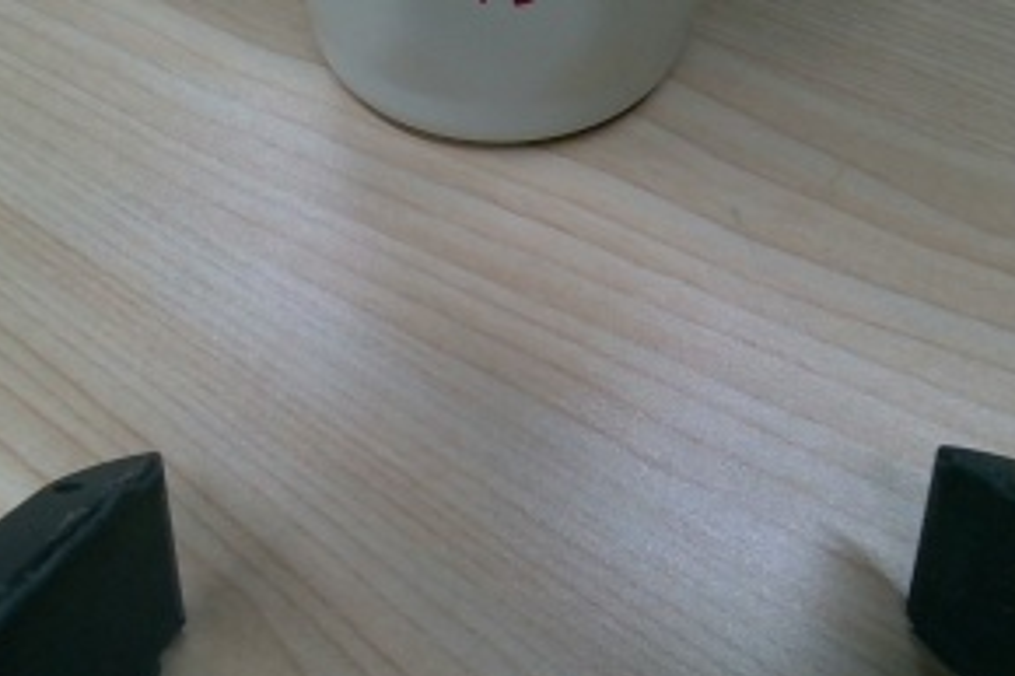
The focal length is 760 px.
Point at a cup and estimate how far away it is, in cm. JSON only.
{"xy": [491, 71], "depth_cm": 12.1}
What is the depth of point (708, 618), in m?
0.097
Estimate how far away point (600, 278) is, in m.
0.121
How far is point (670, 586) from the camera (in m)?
0.099
